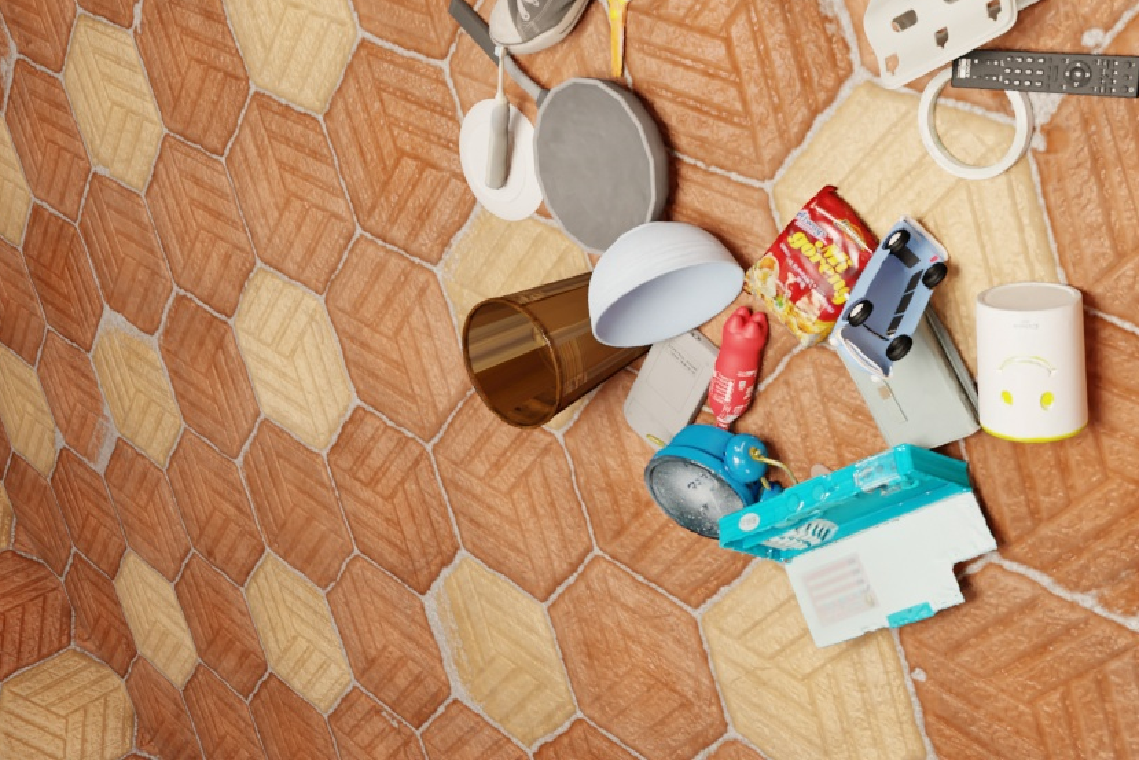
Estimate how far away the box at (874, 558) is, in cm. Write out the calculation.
Edge pixels: (730, 549), (959, 460)
Actual size ≈ 22.2 cm
Size in pixels = √((959 − 730)² + (549 − 460)²) = 246 px
Focal length ≈ 1260 px
Distance from the camera = focal length × actual size / size in pixels = 1260 × 22.2 / 246 = 113.7 cm
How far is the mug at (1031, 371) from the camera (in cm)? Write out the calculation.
Edge pixels: (1031, 281), (1031, 442)
Actual size ≈ 12.6 cm
Size in pixels = 442 − 281 = 161 px
Distance from the camera = focal length × actual size / size in pixels = 1260 × 12.6 / 161 = 98.6 cm
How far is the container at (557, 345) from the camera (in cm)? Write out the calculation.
Edge pixels: (464, 365), (590, 275)
Actual size ≈ 15.4 cm
Size in pixels = √((590 − 464)² + (365 − 275)²) = 155 px
Distance from the camera = focal length × actual size / size in pixels = 1260 × 15.4 / 155 = 125.2 cm
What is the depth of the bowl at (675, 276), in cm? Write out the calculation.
Edge pixels: (588, 282), (744, 282)
Actual size ≈ 14.6 cm
Size in pixels = 744 − 588 = 156 px
Distance from the camera = focal length × actual size / size in pixels = 1260 × 14.6 / 156 = 117.9 cm
